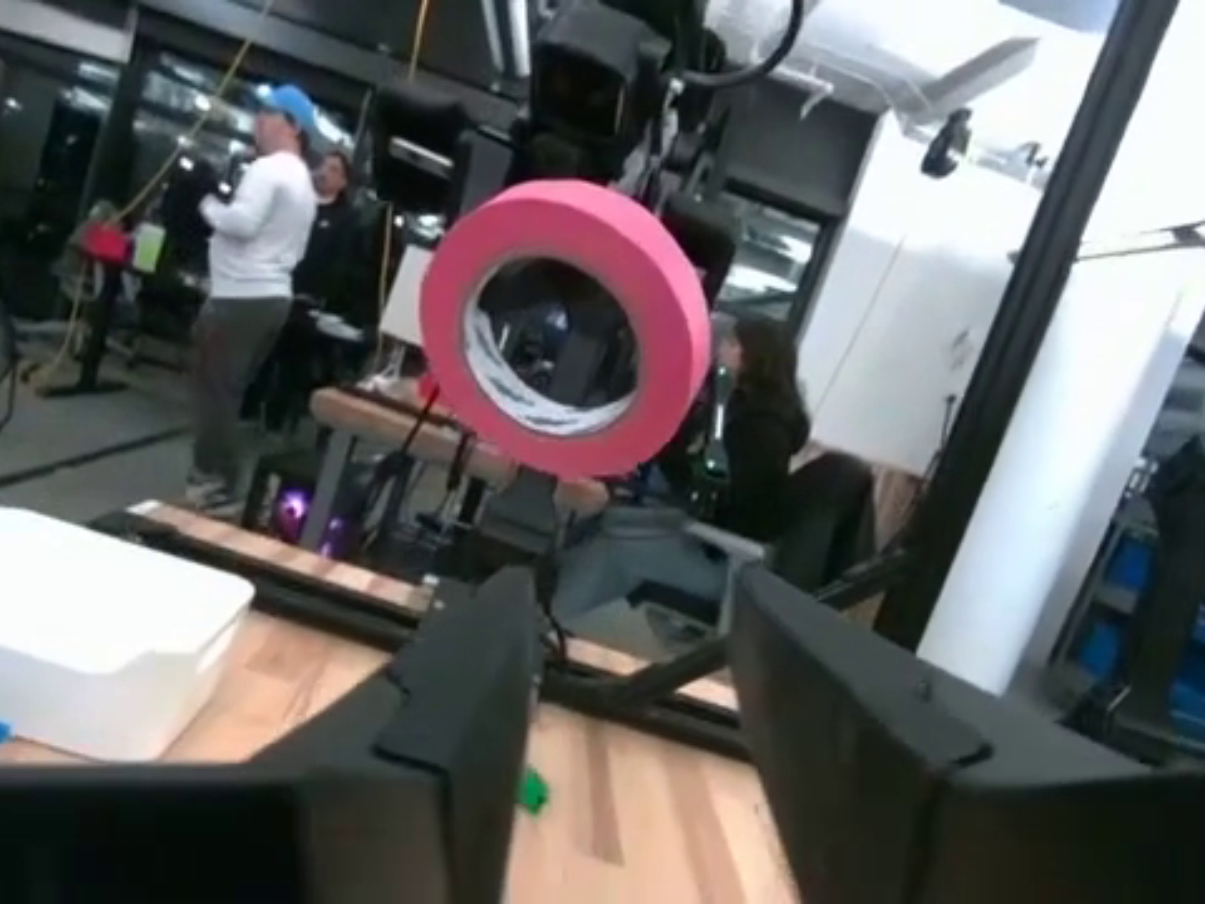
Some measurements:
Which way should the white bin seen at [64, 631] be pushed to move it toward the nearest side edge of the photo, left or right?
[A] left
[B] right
A
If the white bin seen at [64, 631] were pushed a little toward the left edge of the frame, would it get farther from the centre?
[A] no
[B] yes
B
